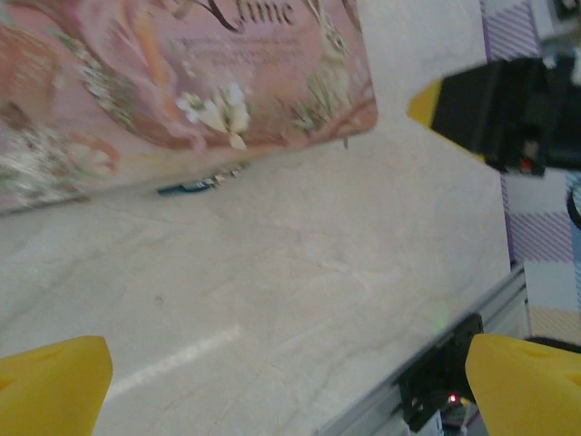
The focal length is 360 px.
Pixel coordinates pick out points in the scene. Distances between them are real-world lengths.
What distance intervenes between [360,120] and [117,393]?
0.747 ft

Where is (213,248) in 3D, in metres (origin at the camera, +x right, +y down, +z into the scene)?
(-0.051, 0.021, 0.256)

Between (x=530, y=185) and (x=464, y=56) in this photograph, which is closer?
(x=464, y=56)

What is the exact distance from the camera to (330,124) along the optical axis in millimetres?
215

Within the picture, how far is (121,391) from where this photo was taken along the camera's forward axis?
0.214 m

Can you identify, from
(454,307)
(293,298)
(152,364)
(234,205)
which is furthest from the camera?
(454,307)

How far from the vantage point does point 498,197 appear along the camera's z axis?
1.929 feet

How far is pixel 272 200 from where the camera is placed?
292 mm

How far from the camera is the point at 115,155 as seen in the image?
13.8 centimetres

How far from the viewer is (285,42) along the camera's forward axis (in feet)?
0.639

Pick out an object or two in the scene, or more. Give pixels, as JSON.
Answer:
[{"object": "padlock", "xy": [195, 188]}]

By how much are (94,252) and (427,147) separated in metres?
0.393

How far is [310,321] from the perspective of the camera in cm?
31.3

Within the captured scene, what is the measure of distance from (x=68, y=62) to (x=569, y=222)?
28.37 inches

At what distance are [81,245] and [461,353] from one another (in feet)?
1.413

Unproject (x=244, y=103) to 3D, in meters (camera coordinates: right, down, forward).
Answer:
(-0.020, -0.058, 0.177)

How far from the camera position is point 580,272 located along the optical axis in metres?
0.591

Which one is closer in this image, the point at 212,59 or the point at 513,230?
the point at 212,59
